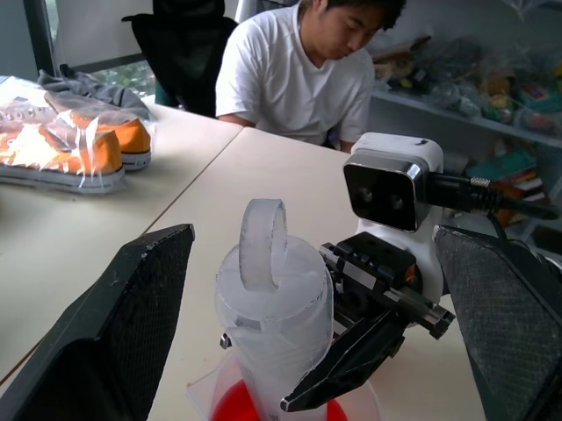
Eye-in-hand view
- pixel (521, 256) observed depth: 7.3 cm
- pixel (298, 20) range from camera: 89.7 cm
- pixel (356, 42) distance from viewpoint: 83.6 cm
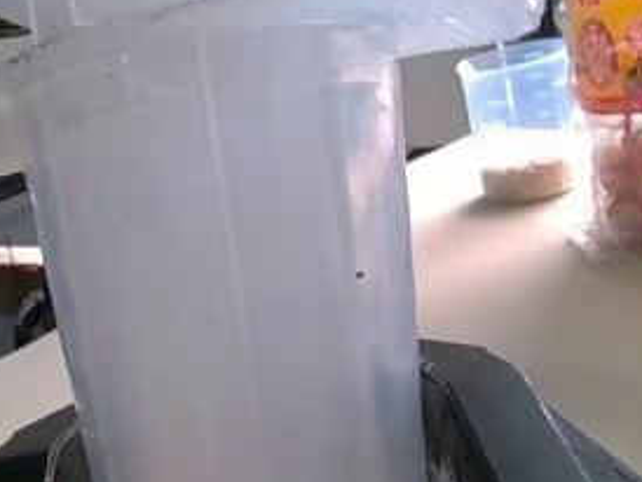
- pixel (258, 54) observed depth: 7.2 cm
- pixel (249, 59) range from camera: 7.2 cm
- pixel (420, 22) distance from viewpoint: 8.0 cm
